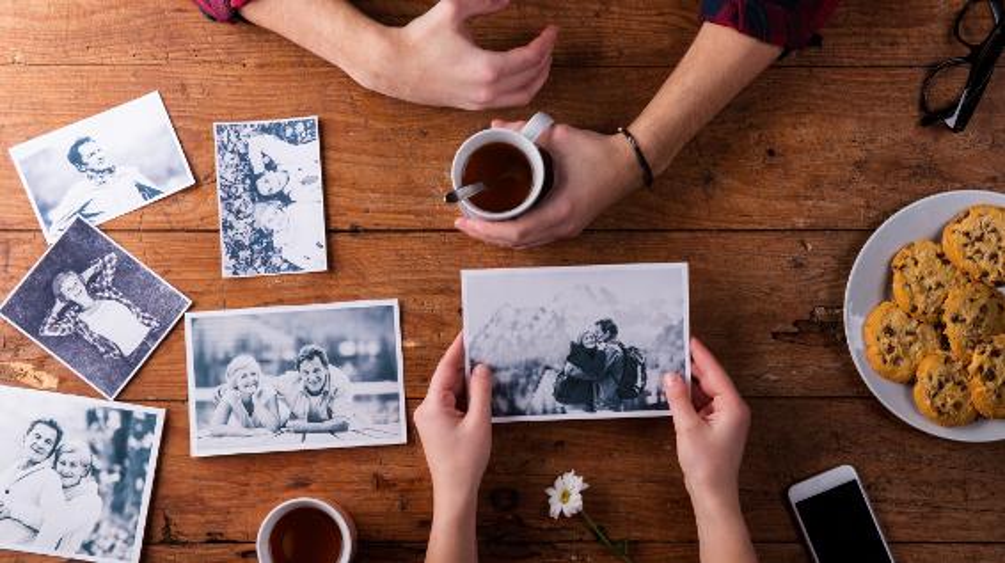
| the white smartphone width, estimated | 6.2 centimeters |
| the white ceramic mug located at <517, 142> length estimate | 9.9 centimeters |
| the small cup of tea located at <503, 171> depth value | 96.0 centimeters |
| the chocolate chip cookie located at <924, 279> grasp width | 6.6 centimeters |
| the small cup of tea located at <503, 171> - width | 10.0 centimeters |
